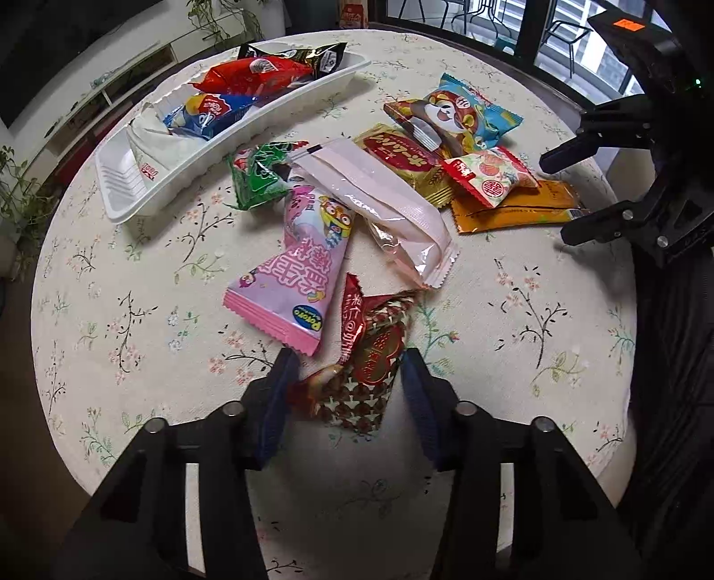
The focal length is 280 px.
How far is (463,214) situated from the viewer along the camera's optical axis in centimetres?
16.2

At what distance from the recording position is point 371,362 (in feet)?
0.41

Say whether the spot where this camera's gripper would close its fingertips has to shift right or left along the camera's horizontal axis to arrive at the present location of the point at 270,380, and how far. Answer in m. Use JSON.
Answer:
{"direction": "left", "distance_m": 0.029}

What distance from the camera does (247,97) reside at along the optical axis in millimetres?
195

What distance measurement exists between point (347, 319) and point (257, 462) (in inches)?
3.12

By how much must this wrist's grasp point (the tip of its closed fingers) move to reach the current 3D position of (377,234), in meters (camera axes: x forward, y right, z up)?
(0.017, 0.015, 0.062)

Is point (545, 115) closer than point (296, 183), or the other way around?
point (296, 183)

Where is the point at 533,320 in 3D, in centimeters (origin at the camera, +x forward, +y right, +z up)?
(13.7, 11.0, -2.0)

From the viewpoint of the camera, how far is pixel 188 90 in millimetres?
242

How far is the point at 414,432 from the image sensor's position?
4.79 inches

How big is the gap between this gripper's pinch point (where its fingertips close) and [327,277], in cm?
4.1

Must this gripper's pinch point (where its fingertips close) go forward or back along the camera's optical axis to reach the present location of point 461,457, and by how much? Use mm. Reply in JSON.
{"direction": "back", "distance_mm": 70}

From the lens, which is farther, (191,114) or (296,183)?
(191,114)

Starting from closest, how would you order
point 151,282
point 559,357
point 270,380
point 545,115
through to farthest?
point 270,380 < point 559,357 < point 151,282 < point 545,115

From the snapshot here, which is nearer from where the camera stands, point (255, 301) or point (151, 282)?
point (255, 301)

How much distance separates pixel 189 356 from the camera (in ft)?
0.47

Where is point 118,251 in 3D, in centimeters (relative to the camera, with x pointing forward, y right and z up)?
(18.1, -20.6, 3.0)

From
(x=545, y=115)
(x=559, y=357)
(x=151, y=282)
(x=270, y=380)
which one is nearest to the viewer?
(x=270, y=380)

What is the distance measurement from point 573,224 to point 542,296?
51mm

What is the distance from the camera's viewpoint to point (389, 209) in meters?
0.14

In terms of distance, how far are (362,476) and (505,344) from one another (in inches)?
4.08

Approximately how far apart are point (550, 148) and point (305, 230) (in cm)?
24.4

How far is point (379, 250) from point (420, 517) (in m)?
0.15

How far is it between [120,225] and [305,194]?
201 millimetres

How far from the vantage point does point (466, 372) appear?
5.08 inches

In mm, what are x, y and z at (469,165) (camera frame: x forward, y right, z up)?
(152, 77, 77)

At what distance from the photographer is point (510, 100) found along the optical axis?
8.86 inches
